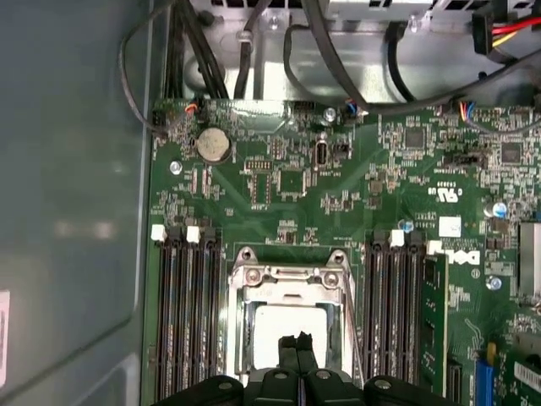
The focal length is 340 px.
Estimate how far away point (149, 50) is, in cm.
20.3
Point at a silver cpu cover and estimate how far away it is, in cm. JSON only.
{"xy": [276, 300], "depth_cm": 19.6}
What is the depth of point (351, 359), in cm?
19.9
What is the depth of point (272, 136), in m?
0.207
